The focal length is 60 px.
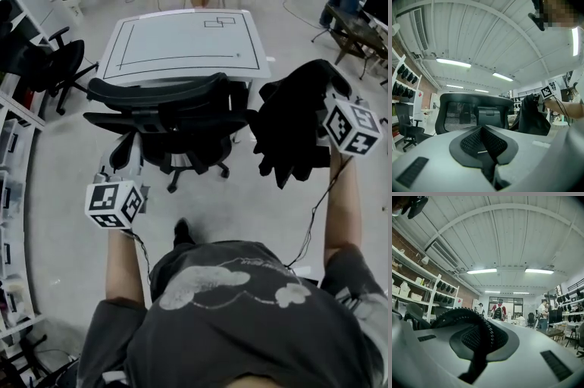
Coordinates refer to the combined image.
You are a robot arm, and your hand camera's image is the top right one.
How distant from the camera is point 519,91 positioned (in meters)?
5.221

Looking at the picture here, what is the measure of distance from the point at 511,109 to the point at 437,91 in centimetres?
610.1

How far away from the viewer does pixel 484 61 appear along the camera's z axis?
2.117 m

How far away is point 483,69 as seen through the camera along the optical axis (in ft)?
8.062

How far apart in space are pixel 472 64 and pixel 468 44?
35.67 inches

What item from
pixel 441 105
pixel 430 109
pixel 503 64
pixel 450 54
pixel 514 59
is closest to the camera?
pixel 441 105

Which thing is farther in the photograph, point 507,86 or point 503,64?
point 507,86

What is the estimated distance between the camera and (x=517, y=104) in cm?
340.7

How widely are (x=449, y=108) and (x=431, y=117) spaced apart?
4172mm

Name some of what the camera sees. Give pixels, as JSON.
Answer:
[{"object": "clothing", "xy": [532, 116]}]

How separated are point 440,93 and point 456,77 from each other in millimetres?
2563

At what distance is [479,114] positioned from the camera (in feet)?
0.417

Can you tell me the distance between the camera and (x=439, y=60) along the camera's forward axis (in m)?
1.303

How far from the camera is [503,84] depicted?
14.107ft

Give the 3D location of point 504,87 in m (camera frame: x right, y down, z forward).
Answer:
(1.446, -0.696, 4.842)

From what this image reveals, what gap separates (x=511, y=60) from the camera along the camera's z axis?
2.032 meters

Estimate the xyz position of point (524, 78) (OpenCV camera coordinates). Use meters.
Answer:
(2.333, -1.099, 3.258)

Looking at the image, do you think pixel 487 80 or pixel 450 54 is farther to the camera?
pixel 487 80
